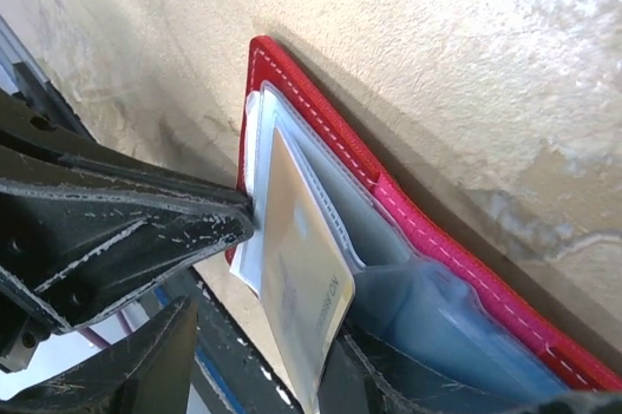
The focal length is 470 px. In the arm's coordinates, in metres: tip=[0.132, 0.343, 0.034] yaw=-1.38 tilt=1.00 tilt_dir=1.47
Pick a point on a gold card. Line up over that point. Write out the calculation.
Gold card: pixel (307, 277)
Spot straight below the gripper: (276, 294)
Error right in the image ≈ 0.019 m
Error up in the image ≈ 0.022 m
Image right, in the arm's axes = (cos(yaw), sin(yaw)) = (cos(-1.38), sin(-1.38)) = (0.190, -0.982)
Image up, in the arm's axes = (-sin(yaw), cos(yaw)) = (0.982, 0.190)
Move = error right × image right + error up × image up = 0.019 × (0.190, -0.982) + 0.022 × (0.982, 0.190) = (0.025, -0.014) m
Target = tip + move = (0.132, 0.343) + (0.025, -0.014) = (0.157, 0.329) m
Length of the move = √(0.025² + (-0.014)²) = 0.029 m
Lined up already (within 0.02 m)? 0.029 ≥ 0.02, so no
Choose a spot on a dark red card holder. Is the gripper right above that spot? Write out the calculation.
Dark red card holder: pixel (582, 372)
Spot straight below the gripper: (276, 294)
Error right in the image ≈ 0.081 m
Error up in the image ≈ 0.040 m (as if seen from straight overhead; perspective puts the point's pixel below the landing spot)
Image right, in the arm's axes = (cos(yaw), sin(yaw)) = (cos(-1.38), sin(-1.38)) = (0.190, -0.982)
Image up, in the arm's axes = (-sin(yaw), cos(yaw)) = (0.982, 0.190)
Move = error right × image right + error up × image up = 0.081 × (0.190, -0.982) + 0.040 × (0.982, 0.190) = (0.055, -0.072) m
Target = tip + move = (0.132, 0.343) + (0.055, -0.072) = (0.187, 0.271) m
Length of the move = √(0.055² + (-0.072)²) = 0.091 m
Lined up (within 0.02 m)? 0.091 ≥ 0.02, so no
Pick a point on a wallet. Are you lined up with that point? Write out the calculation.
Wallet: pixel (436, 307)
Spot straight below the gripper: (276, 294)
Error right in the image ≈ 0.055 m
Error up in the image ≈ 0.038 m (as if seen from straight overhead; perspective puts the point's pixel below the landing spot)
Image right, in the arm's axes = (cos(yaw), sin(yaw)) = (cos(-1.38), sin(-1.38)) = (0.190, -0.982)
Image up, in the arm's axes = (-sin(yaw), cos(yaw)) = (0.982, 0.190)
Move = error right × image right + error up × image up = 0.055 × (0.190, -0.982) + 0.038 × (0.982, 0.190) = (0.048, -0.047) m
Target = tip + move = (0.132, 0.343) + (0.048, -0.047) = (0.180, 0.296) m
Length of the move = √(0.048² + (-0.047)²) = 0.067 m
Lined up (within 0.02 m)? 0.067 ≥ 0.02, so no
